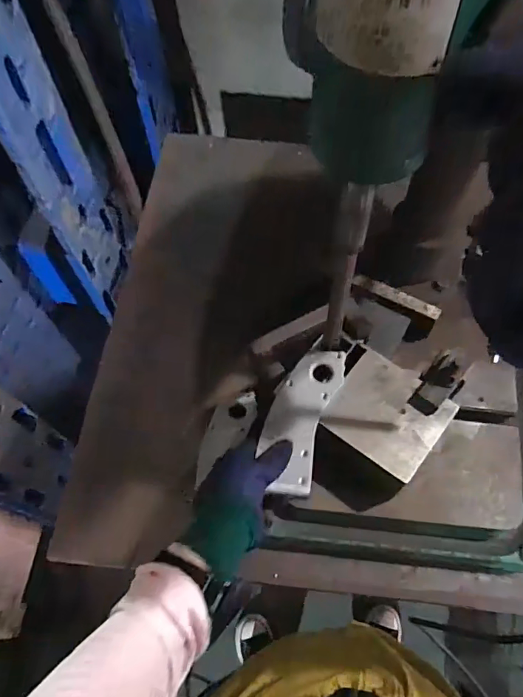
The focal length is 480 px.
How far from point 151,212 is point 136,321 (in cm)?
20.3

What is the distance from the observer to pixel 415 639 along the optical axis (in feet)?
3.484

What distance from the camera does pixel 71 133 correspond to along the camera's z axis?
863 millimetres

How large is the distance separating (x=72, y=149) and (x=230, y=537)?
0.705 m

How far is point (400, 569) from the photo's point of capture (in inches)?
22.79

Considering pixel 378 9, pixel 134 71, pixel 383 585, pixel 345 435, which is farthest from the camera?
pixel 134 71

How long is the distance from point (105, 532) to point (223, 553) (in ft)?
0.855

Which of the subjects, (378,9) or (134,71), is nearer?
(378,9)

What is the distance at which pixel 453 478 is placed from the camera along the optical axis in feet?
1.861

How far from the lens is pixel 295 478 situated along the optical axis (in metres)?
0.487

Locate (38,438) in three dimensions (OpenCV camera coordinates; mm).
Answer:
(-380, 165, 828)

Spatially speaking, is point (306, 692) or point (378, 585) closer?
point (306, 692)

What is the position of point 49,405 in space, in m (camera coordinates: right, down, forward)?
(-0.451, 0.138, 1.047)

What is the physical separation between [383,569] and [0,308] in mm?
786

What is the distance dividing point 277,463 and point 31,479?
1.781 ft

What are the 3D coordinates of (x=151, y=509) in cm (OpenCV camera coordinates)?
(-15.0, 22.8, 63.3)

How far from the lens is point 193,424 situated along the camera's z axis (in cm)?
68.3

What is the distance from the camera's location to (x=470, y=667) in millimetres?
1134

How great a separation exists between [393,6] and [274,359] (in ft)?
1.179

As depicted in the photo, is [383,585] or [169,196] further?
[169,196]

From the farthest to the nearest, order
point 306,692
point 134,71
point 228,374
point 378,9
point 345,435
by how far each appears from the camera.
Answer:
point 134,71, point 228,374, point 345,435, point 306,692, point 378,9

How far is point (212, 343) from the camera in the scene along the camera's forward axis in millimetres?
749

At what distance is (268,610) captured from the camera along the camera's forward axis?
1.196 meters
